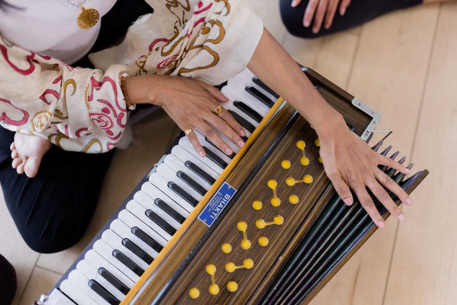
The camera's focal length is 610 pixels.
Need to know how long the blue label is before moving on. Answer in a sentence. The real-world length of the blue label comes to approximately 74 mm.
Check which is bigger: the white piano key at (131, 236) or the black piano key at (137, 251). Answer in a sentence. Comparing the real dimensions of the white piano key at (131, 236) and the black piano key at (137, 251), the bigger is the white piano key.
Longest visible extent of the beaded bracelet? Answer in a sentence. The estimated length of the beaded bracelet is 65 mm.
